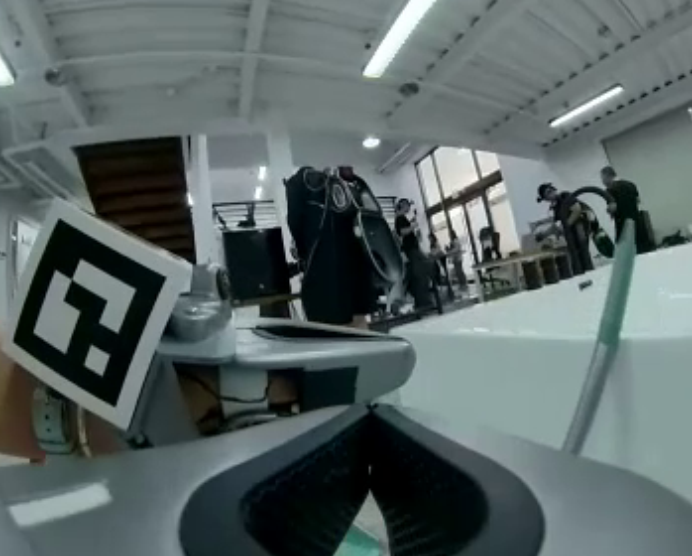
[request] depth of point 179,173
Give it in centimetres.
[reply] Approximately 344.6 centimetres.
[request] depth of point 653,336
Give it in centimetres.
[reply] Approximately 17.7 centimetres.
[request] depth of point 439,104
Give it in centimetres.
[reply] Approximately 338.9 centimetres.
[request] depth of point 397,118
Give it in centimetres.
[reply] Approximately 359.2 centimetres.
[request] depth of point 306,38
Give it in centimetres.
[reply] Approximately 218.4 centimetres.
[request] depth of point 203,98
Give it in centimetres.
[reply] Approximately 270.0 centimetres.
